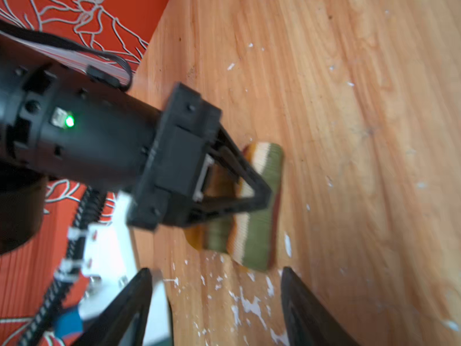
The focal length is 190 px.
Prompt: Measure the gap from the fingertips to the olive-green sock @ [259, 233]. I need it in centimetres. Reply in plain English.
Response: The Euclidean distance from the gripper fingertips to the olive-green sock @ [259, 233] is 7.4cm.

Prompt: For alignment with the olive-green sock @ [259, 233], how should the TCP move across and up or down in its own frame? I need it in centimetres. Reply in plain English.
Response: The sideways and vertical offset from the gripper's axis to the olive-green sock @ [259, 233] is 3.9cm to the right and 2.9cm down.

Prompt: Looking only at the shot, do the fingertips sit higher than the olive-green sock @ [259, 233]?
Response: No.

